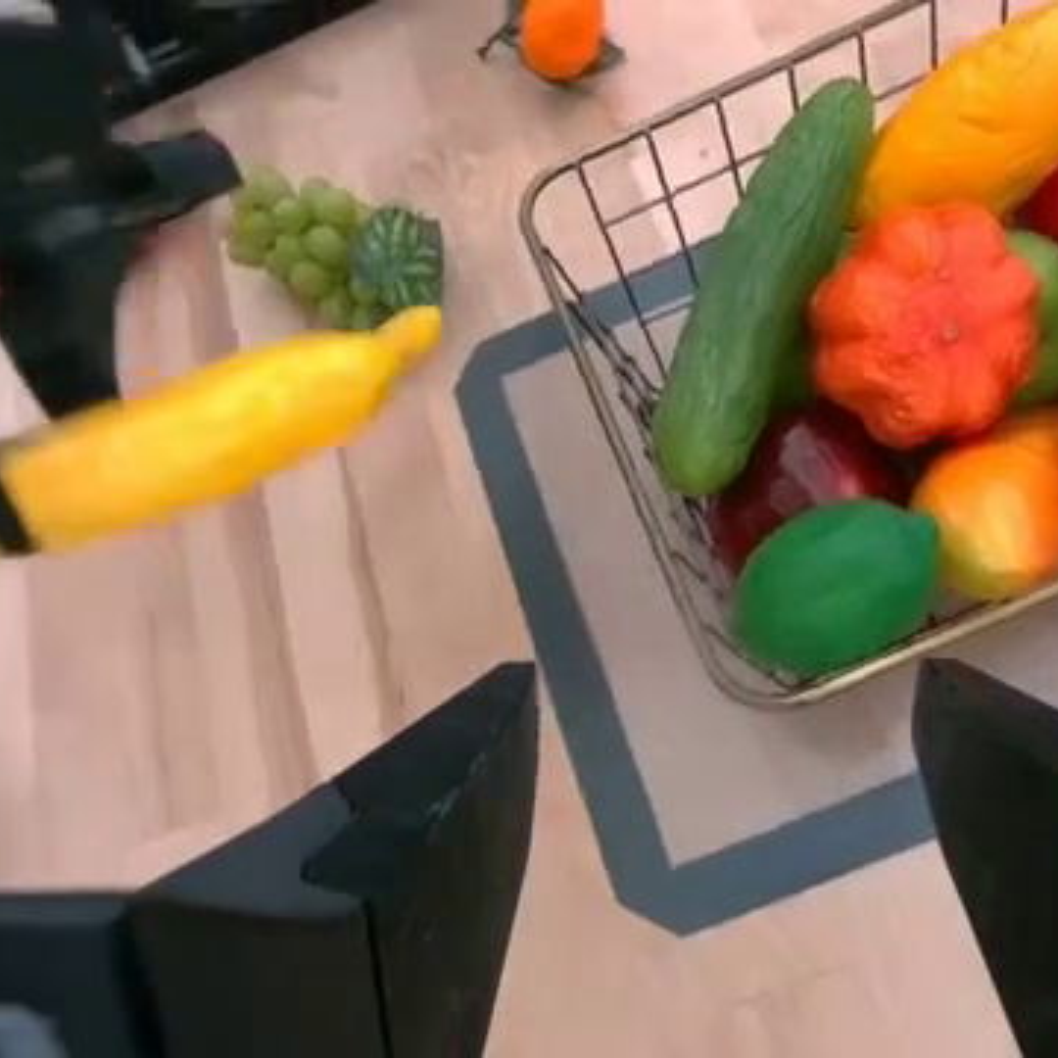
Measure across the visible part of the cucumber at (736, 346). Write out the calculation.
Real span ≈ 16.1 cm
Edges: (680, 492), (839, 81)
Span in the image = sqrt((839 - 680)^2 + (492 - 81)^2) = 441 px
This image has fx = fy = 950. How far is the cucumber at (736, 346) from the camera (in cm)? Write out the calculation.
Distance from the camera = focal length * real span / span in the image = 950 * 16.1 / 441 = 34.7 cm
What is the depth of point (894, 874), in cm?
34.9
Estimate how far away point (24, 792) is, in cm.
44.7
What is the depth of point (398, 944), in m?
0.063
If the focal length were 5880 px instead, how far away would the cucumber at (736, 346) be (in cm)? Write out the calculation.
Distance from the camera = focal length * real span / span in the image = 5880 * 16.1 / 441 = 214.7 cm
